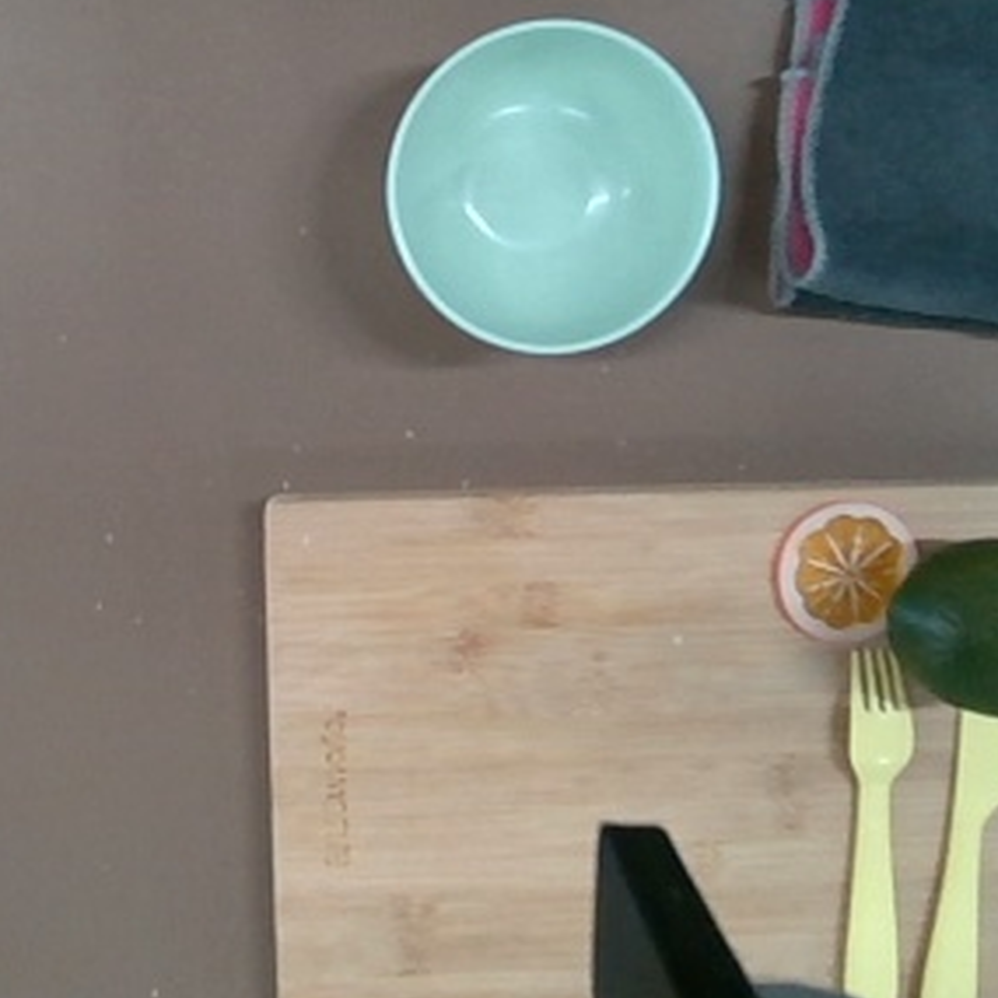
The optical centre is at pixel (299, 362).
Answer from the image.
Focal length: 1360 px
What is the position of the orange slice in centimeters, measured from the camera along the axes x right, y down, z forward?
[21.7, 7.8, 53.7]
